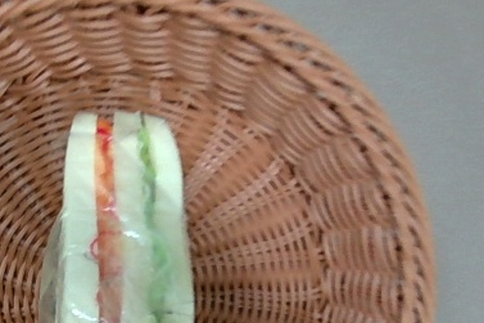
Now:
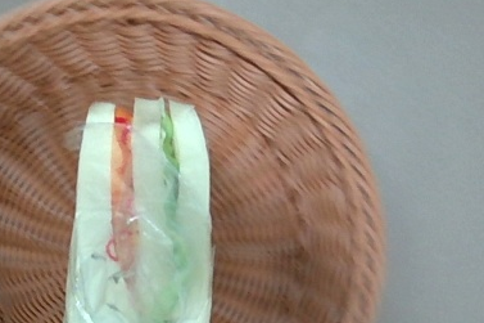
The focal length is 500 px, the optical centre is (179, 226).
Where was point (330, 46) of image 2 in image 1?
[366, 64]
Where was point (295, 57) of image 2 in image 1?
[344, 67]
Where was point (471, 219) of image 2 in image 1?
out of view
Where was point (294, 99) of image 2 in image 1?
[337, 119]
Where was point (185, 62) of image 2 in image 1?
[203, 67]
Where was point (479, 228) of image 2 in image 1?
out of view
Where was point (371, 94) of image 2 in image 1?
[409, 121]
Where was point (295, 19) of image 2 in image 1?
[328, 30]
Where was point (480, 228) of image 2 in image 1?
out of view
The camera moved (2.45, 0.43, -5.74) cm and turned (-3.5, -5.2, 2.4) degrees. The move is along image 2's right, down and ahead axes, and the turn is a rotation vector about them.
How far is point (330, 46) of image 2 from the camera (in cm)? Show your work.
Match in image 1: (366, 64)
Lens distortion: small
Corrected for the turn = (366, 64) rotated by (3.5, 5.2, -2.4) degrees = (417, 13)
Disparity in x = 417 - 330 = 87 px
Pixels from centre = 417 - 179 = 238 px
Depth = (focal length × move right - pixels from centre × move ahead) / disparity = (500 × 2.45 - 238 × (-5.74)) / 87 = (1225 - (-1366.12)) / 87 = 2591.12 / 87 = 29.8 cm
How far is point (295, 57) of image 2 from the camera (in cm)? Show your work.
Match in image 1: (344, 67)
Lens distortion: small
Corrected for the turn = (344, 67) rotated by (3.5, 5.2, -2.4) degrees = (392, 18)
Disparity in x = 392 - 295 = 97 px
Pixels from centre = 392 - 179 = 213 px
Depth = (focal length × move right - pixels from centre × move ahead) / disparity = (500 × 2.45 - 213 × (-5.74)) / 97 = (1225 - (-1222.62)) / 97 = 2447.62 / 97 = 25.2 cm
